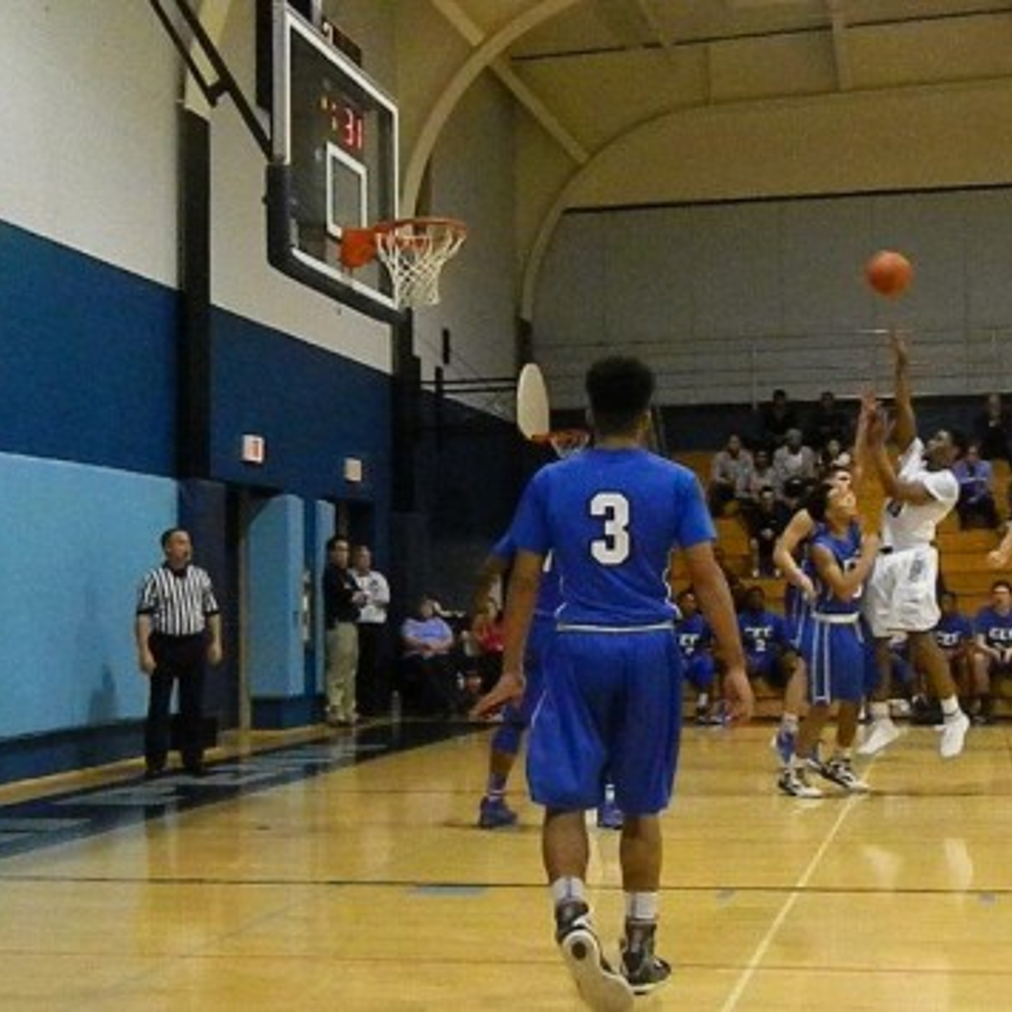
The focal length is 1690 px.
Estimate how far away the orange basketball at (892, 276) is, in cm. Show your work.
Opposite edges: (865, 273), (913, 273)
Actual span ≈ 27.0 cm
Apparent span = 913 - 865 = 48 px
Depth = focal length · actual span / apparent span = 1690 · 27.0 / 48 = 950.6 cm
